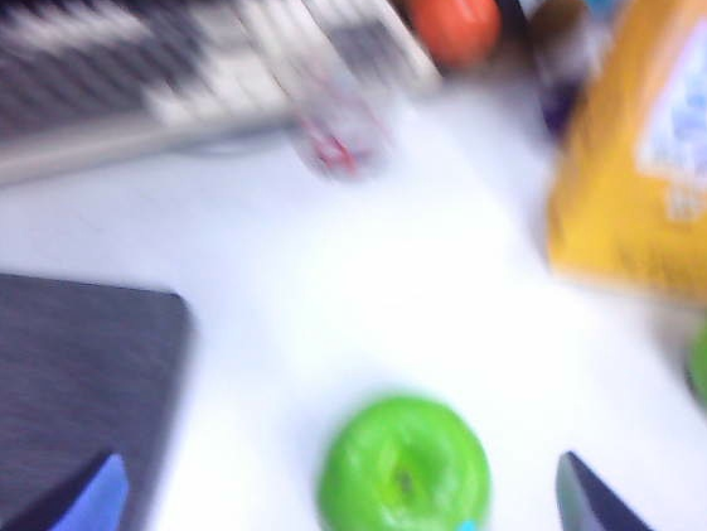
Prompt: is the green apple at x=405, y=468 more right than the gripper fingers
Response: yes

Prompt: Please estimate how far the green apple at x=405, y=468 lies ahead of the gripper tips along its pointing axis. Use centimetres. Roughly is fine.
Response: Something like 10 centimetres.

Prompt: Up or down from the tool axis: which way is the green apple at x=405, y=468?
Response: It's down.

